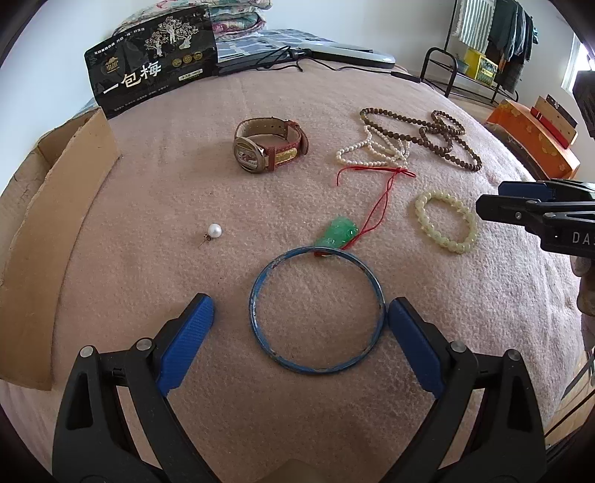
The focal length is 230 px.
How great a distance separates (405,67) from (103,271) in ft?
7.582

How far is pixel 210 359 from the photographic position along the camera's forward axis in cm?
9.5

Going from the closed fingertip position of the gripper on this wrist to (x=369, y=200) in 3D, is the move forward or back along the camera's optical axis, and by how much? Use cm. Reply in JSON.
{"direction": "forward", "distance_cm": 2.5}

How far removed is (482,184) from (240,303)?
0.830 feet

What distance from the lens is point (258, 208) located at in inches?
5.79

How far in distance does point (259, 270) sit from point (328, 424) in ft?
0.293

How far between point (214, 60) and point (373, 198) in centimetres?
38.7

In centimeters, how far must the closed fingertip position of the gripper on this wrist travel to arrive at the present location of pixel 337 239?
4.0

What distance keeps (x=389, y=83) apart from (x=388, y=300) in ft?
1.300

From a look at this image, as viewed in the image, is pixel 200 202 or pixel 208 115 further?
pixel 208 115

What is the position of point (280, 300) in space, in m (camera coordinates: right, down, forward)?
(-0.009, 0.034, 0.114)

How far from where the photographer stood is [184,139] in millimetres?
195

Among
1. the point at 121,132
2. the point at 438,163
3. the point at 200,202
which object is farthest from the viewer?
the point at 121,132

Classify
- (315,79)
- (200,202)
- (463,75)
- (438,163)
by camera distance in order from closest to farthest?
1. (200,202)
2. (438,163)
3. (315,79)
4. (463,75)

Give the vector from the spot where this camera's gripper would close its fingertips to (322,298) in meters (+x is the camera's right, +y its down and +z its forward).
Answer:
(0.013, -0.001, -0.015)

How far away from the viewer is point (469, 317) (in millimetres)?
107

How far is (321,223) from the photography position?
0.142 m

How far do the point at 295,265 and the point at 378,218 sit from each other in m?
0.066

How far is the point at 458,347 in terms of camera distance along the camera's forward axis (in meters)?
0.061

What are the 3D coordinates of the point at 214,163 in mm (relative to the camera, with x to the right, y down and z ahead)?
(-68, -58, 173)

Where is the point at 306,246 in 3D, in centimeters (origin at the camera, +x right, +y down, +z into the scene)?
(0.5, 0.7, 13.3)

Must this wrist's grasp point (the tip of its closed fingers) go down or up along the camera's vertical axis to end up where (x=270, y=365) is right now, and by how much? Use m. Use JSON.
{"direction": "down", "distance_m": 0.027}

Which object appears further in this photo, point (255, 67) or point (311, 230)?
point (255, 67)

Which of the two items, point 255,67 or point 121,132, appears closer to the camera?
point 121,132

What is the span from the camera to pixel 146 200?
149 millimetres

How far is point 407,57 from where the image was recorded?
4.539ft

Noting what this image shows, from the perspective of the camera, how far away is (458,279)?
0.398 ft
